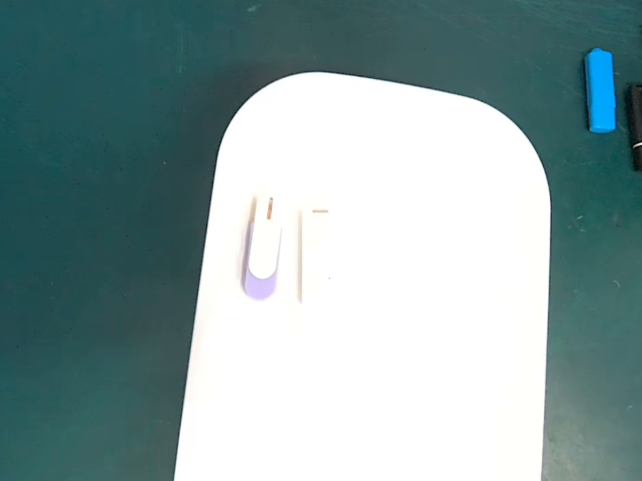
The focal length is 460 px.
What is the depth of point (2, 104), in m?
0.260
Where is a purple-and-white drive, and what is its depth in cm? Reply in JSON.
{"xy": [260, 251], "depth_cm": 25.9}
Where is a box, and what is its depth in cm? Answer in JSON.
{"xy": [363, 415], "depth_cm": 26.6}
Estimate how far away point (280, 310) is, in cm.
26.3
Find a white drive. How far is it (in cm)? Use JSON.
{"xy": [318, 251], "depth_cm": 27.1}
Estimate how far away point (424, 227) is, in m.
0.283
